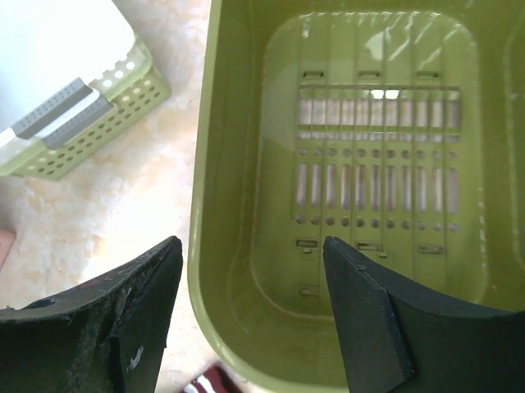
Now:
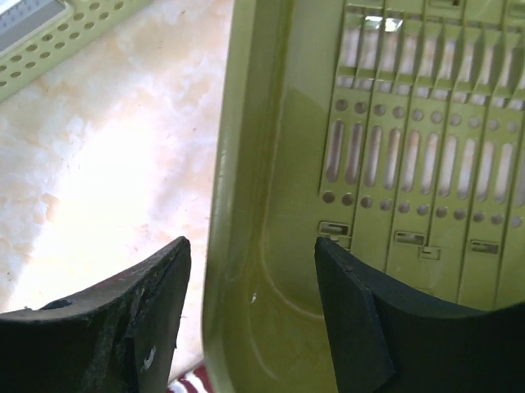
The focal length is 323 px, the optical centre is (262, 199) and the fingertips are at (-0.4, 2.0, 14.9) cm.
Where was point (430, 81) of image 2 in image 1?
[367, 128]
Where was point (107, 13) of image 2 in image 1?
[139, 107]
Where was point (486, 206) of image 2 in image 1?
[426, 217]
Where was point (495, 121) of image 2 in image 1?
[422, 151]
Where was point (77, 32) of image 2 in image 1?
[120, 121]
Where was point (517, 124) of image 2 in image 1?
[439, 152]
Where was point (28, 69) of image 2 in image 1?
[87, 147]
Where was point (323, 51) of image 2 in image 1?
[287, 116]
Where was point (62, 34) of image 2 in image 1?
[111, 123]
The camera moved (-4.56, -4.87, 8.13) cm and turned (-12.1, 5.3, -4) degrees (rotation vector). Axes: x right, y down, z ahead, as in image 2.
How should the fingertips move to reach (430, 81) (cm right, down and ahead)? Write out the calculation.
Same point in image 1: (367, 128)
Lens distortion: small
Corrected for the turn = (367, 128) rotated by (12.1, -5.3, 4) degrees = (348, 62)
Shift in x = 348 − 430 = -82 px
Pixels from centre = 348 − 262 = 86 px
Depth = (focal length × move right − pixels from centre × move ahead) / shift = (323 × (-4.56) − 86 × 8.13) / (-82) = (-1472.88 − 699.18) / (-82) = -2172.06 / (-82) = 26.5 cm
Right of the camera ≈ 14.0 cm
Down from the camera ≈ -9.8 cm
From the fingertips = (right, down, depth) − fingertips = (14.0, -9.8, 26.5) − (-0.4, 2.0, 14.9) = (14.4, -11.8, 11.6) cm
Would the fingertips close on that exact spot? no
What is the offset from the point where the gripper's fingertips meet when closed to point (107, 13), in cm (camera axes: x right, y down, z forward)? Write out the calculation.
Same point in image 1: (139, 107)
Lens distortion: small
Corrected for the turn = (139, 107) rotated by (12.1, -5.3, 4) degrees = (100, 10)
Shift in x = 100 − 107 = -7 px, too small to triangulate
Depth by eye ≈ 25.6 cm
Right of the camera ≈ -12.5 cm
Down from the camera ≈ -15.0 cm
From the fingertips = (right, down, depth) − fingertips = (-12.5, -15.0, 25.6) − (-0.4, 2.0, 14.9) = (-12.1, -17.0, 10.7) cm
Would the fingertips close on that exact spot? no
